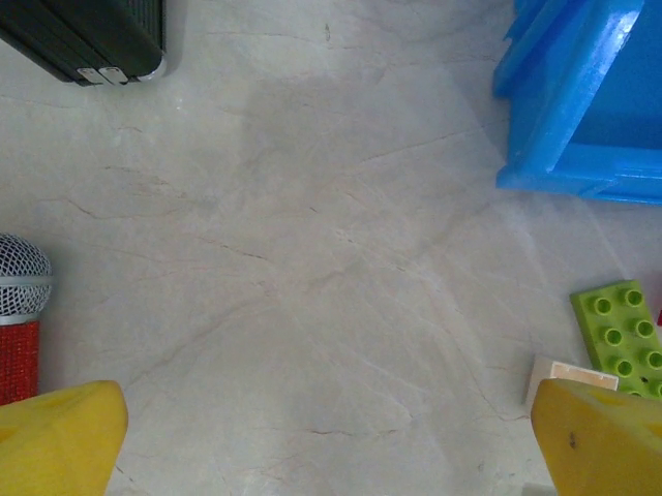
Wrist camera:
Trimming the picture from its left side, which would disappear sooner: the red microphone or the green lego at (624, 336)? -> the red microphone
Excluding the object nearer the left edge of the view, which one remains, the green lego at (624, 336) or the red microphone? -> the green lego
